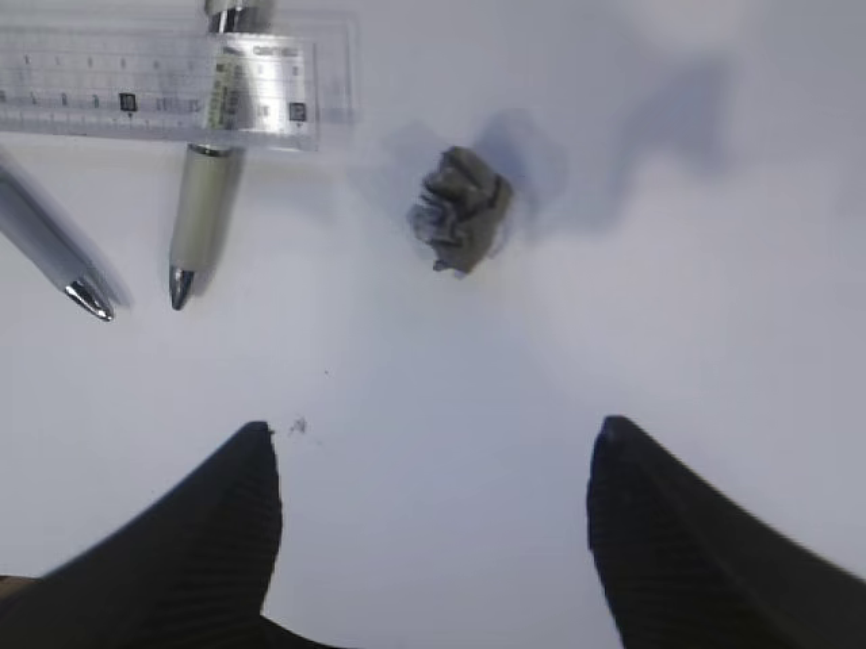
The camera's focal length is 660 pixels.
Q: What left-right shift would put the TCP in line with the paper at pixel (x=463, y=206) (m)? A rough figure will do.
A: 0.01 m right
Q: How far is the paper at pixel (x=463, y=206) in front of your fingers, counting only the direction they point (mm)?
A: approx. 64 mm
